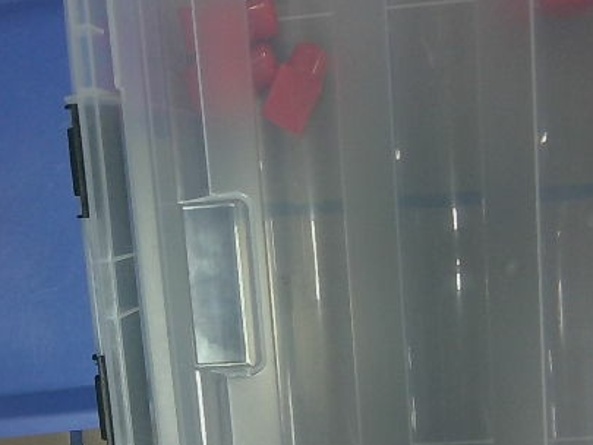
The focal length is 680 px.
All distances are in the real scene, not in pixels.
how far the spot at <0, 357> from the spot at <5, 161>
Answer:
Approx. 14.7 cm.
What depth does the camera see the spot at <32, 259> at?
Answer:
Approx. 48.8 cm.
For the log: distance between the spot at <32, 259> and the spot at <104, 333>?
Answer:
Approx. 20.6 cm.
How far from the camera would you say the spot at <72, 432> is?
Answer:
Approx. 49.8 cm.
How much greater is the camera distance to the spot at <66, 234> than to the spot at <104, 333>?
Answer:
Approx. 17.3 cm.
